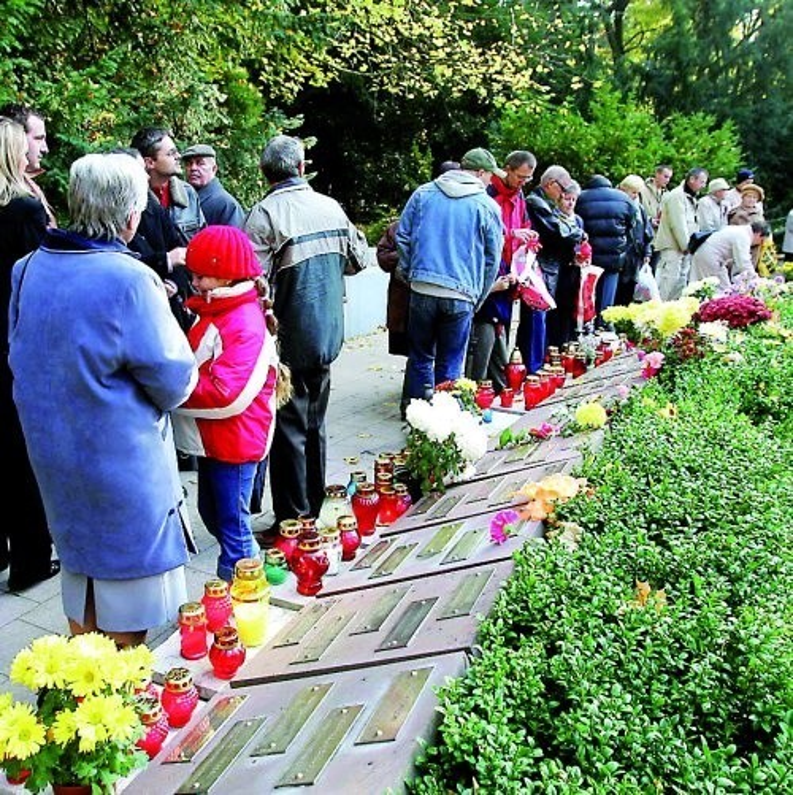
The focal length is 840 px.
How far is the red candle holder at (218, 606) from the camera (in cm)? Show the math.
Edges: (211, 580), (221, 628)
Real size ≈ 14.2 cm
Size in the image = √((221 - 211)² + (628 - 580)²) = 49 px
Distance from the camera = focal length × real size / size in the image = 840 × 14.2 / 49 = 243.4 cm
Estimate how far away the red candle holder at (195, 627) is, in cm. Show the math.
Edges: (191, 602), (195, 660)
Real size ≈ 16.5 cm
Size in the image = √((195 - 191)² + (660 - 602)²) = 58 px
Distance from the camera = focal length × real size / size in the image = 840 × 16.5 / 58 = 239.0 cm
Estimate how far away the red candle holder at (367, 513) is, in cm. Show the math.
Edges: (363, 483), (369, 536)
Real size ≈ 20.6 cm
Size in the image = √((369 - 363)² + (536 - 483)²) = 53 px
Distance from the camera = focal length × real size / size in the image = 840 × 20.6 / 53 = 326.5 cm
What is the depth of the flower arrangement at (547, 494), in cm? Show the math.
Edges: (517, 510), (586, 483)
Real size ≈ 23.6 cm
Size in the image = √((586 - 517)² + (510 - 483)²) = 74 px
Distance from the camera = focal length × real size / size in the image = 840 × 23.6 / 74 = 267.9 cm
